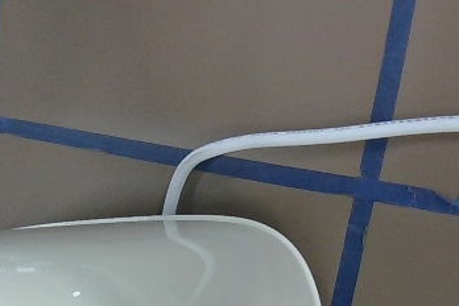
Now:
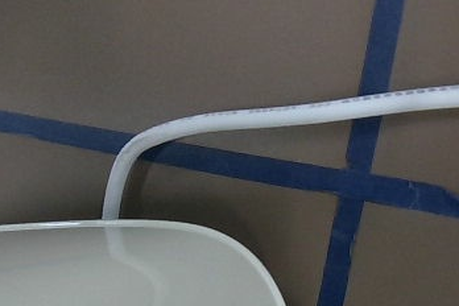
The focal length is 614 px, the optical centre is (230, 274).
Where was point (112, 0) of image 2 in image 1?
[176, 45]
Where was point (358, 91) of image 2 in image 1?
[370, 119]
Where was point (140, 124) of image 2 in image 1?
[195, 142]
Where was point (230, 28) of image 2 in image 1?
[271, 69]
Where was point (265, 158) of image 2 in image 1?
[297, 169]
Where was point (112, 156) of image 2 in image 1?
[172, 166]
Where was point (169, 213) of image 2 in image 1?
[216, 211]
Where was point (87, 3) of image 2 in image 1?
[155, 47]
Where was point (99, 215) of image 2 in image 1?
[160, 212]
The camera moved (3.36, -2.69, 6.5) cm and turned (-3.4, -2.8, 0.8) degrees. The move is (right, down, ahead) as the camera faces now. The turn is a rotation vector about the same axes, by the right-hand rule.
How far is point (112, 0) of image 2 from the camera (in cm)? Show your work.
Match in image 1: (176, 45)
Lens distortion: small
Without the rotation = (176, 45) rotated by (3.4, 2.8, -0.8) degrees = (202, 4)
Disparity in x = 202 - 112 = 90 px
Pixels from centre = 202 - 230 = -28 px
Depth = (focal length × move right - pixels from centre × move ahead) / disparity = (614 × 3.36 - (-28) × 6.5) / 90 = (2063.04 - (-182)) / 90 = 2245.04 / 90 = 24.9 cm
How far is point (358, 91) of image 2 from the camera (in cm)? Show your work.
Match in image 1: (370, 119)
Lens distortion: small
Without the rotation = (370, 119) rotated by (3.4, 2.8, -0.8) degrees = (402, 75)
Disparity in x = 402 - 358 = 44 px
Pixels from centre = 402 - 230 = 172 px
Depth = (focal length × move right - pixels from centre × move ahead) / disparity = (614 × 3.36 - 172 × 6.5) / 44 = (2063.04 - 1118) / 44 = 945.04 / 44 = 21.5 cm
